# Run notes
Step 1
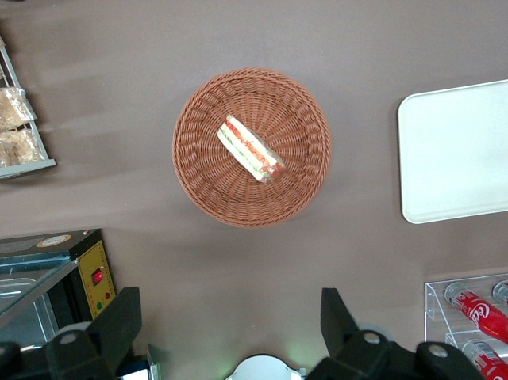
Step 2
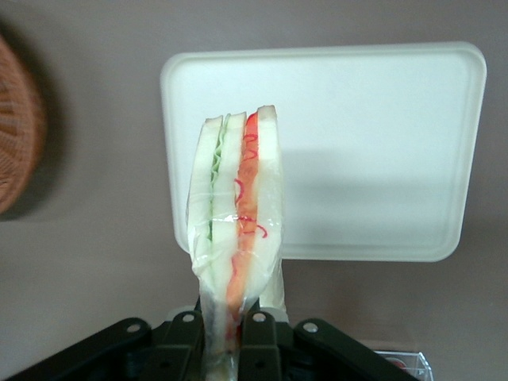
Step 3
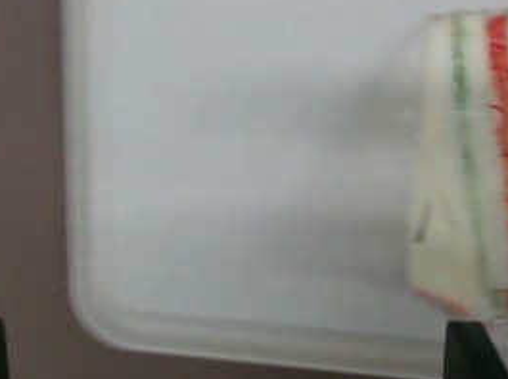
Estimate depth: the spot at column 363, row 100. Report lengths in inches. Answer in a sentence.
The distance from the camera to the spot at column 363, row 100 comes out to 14.7 in.

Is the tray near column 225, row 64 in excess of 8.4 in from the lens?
yes

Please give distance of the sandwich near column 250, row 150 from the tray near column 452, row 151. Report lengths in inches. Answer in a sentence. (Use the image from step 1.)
The sandwich near column 250, row 150 and the tray near column 452, row 151 sit about 16.5 in from each other.

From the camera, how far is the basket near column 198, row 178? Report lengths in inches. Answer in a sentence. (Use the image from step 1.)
The basket near column 198, row 178 has a depth from the camera of 24.1 in.

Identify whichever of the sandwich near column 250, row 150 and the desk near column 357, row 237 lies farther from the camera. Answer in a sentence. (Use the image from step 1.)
Between the sandwich near column 250, row 150 and the desk near column 357, row 237, the greater distance from the camera belongs to the desk.

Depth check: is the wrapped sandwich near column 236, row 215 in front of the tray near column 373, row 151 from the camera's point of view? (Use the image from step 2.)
yes

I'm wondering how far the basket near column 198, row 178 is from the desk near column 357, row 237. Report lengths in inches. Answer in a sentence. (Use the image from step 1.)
The basket near column 198, row 178 lies at a distance from the desk near column 357, row 237 of about 14.1 in.

